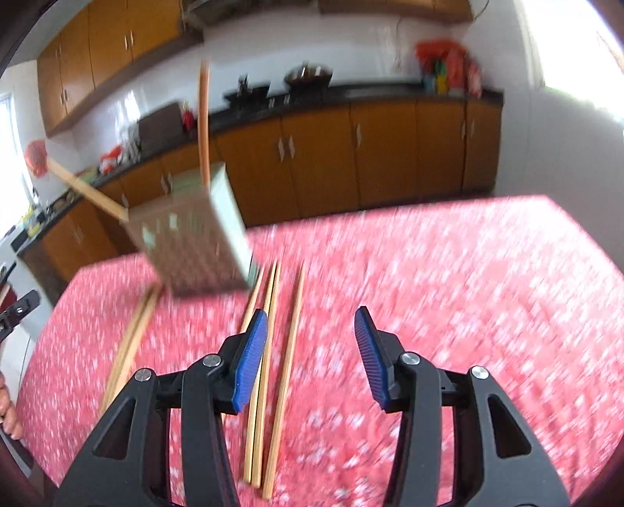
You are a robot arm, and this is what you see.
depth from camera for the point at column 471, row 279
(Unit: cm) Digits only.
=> 24.7
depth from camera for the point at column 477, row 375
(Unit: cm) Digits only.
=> 6.1
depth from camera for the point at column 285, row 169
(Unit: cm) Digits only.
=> 132.4
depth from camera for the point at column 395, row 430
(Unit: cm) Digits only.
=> 14.3
